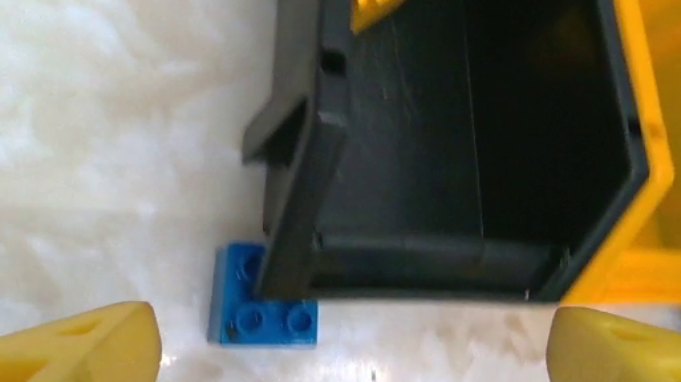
1. From which side should air be blown at the black plastic bin at (452, 149) to move it toward the photo's middle, left or right?
right
2. Which image half, right or left, should the arm drop a lid in so it shares a side with the part of the black plastic bin at (452, 149)?
right
